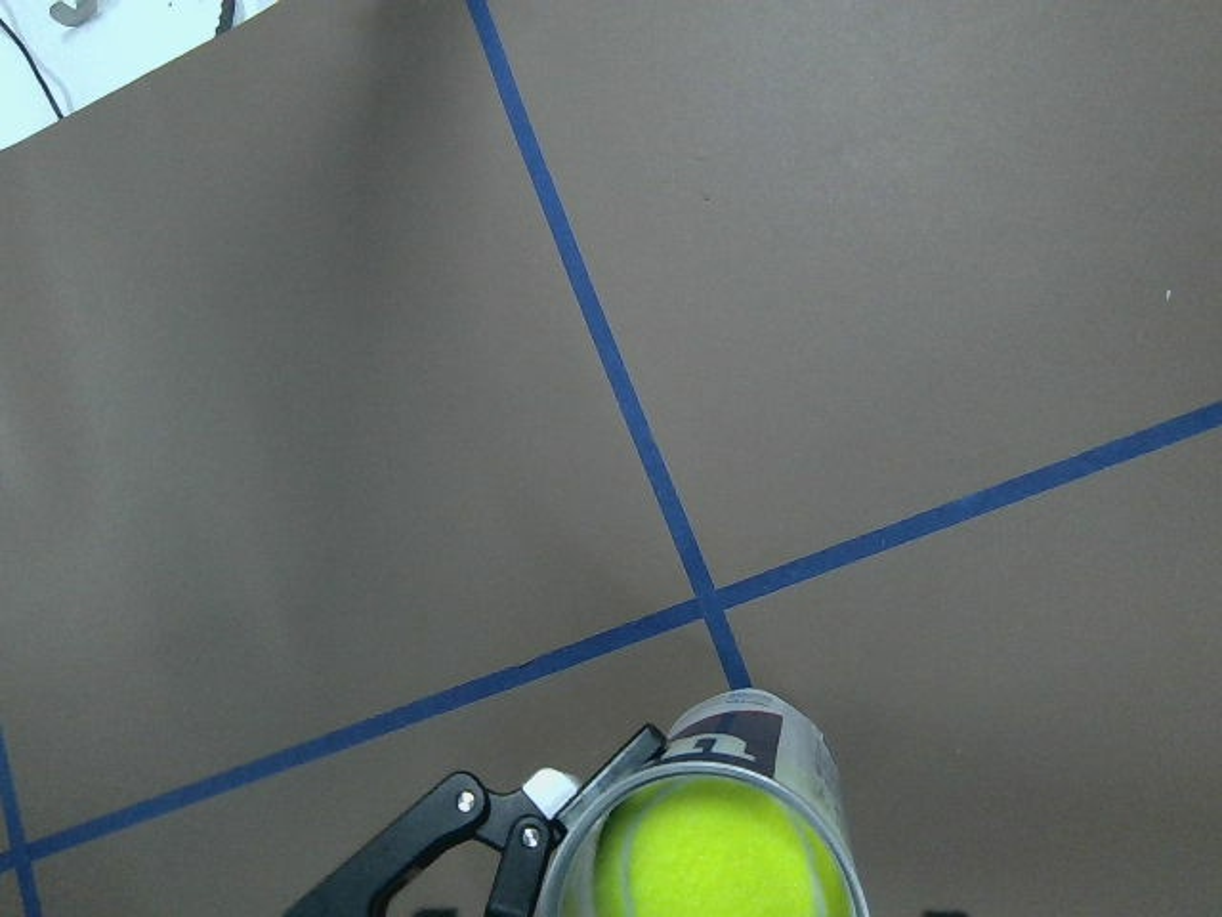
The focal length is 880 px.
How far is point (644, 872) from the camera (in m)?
0.216
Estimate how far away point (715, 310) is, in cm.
43.2
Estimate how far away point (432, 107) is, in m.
0.477
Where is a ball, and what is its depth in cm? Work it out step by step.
Location: (694, 845)
Endpoints: (598, 846), (825, 846)
Span in pixels = 825 - 598 = 227 px
Physical span ≈ 5.6 cm
Distance = focal length × physical span / span in pixels = 880 × 5.6 / 227 = 21.7 cm
